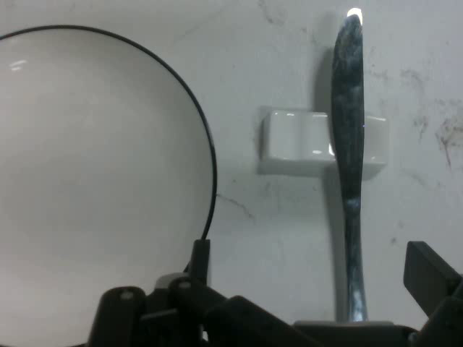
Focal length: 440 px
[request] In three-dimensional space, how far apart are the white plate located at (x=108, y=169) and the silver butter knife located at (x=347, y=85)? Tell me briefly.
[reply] ~147mm
